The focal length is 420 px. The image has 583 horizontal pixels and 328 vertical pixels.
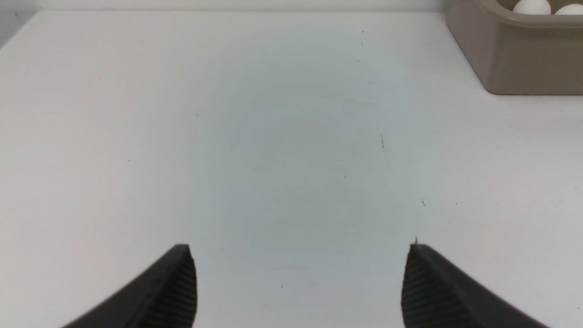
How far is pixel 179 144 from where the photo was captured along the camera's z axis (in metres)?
0.35

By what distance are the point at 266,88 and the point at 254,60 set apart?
5.4 cm

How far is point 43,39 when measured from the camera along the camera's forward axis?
48.2cm

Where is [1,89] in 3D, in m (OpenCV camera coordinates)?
(-0.278, -0.071, 0.409)

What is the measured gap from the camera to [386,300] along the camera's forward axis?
25.4 centimetres

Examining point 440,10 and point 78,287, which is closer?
point 78,287

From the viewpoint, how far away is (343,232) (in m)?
0.29

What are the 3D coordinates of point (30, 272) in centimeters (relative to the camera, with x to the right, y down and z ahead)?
(-16.1, 6.7, 26.3)

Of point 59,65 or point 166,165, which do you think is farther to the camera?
point 59,65

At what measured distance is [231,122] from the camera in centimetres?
37.7

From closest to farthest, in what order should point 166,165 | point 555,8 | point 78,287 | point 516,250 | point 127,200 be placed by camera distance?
point 78,287, point 516,250, point 127,200, point 166,165, point 555,8

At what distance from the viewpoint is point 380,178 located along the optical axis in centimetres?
33.0

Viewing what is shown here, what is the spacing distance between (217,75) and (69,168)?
169mm

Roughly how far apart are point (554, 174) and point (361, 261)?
182mm

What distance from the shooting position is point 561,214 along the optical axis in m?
0.31

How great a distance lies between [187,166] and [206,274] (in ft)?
0.34

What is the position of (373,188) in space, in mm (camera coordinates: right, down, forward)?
(62, 19, 322)

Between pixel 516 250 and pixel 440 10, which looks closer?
pixel 516 250

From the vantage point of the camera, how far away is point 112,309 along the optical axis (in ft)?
0.27

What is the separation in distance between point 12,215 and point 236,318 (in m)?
0.18

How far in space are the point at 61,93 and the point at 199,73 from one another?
130 millimetres

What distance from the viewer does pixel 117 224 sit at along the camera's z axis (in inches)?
11.50

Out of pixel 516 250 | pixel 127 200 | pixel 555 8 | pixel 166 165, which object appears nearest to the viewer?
pixel 516 250
